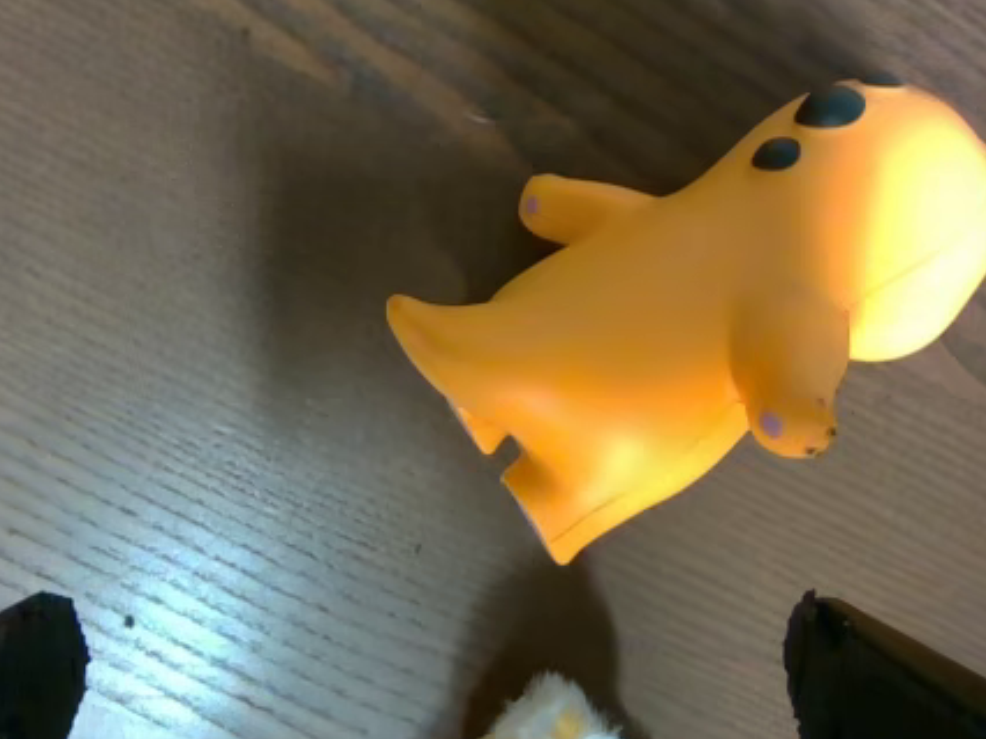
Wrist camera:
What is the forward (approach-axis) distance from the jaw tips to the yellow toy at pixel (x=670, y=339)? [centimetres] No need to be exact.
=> 7 centimetres.
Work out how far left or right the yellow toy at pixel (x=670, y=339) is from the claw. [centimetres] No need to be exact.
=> 5 centimetres to the right.
